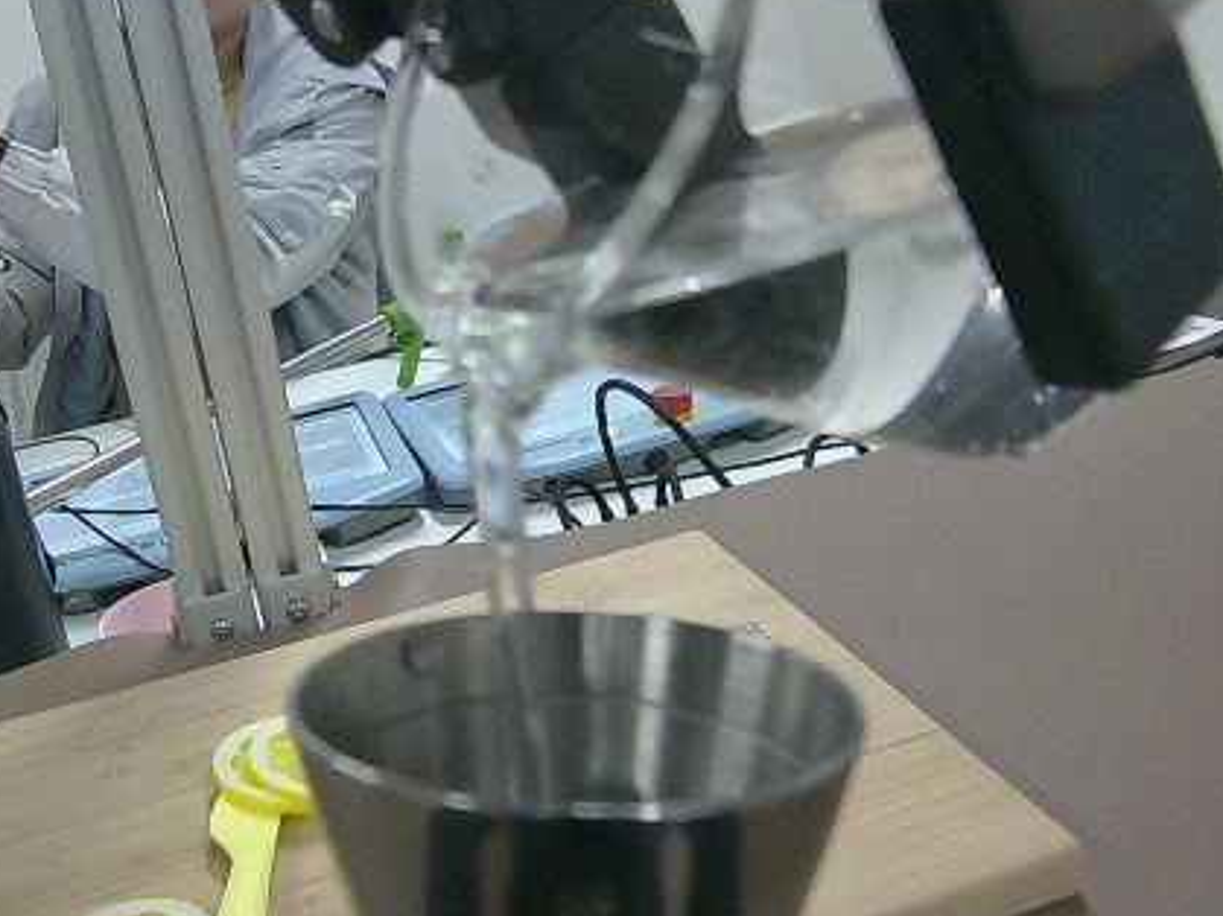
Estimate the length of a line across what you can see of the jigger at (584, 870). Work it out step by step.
Real span: about 3.8 cm
Endpoints: (342, 870), (812, 870)
Span in pixels = 812 - 342 = 470 px
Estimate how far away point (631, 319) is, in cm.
15.4
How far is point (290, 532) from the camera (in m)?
0.576
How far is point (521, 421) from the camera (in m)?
0.164
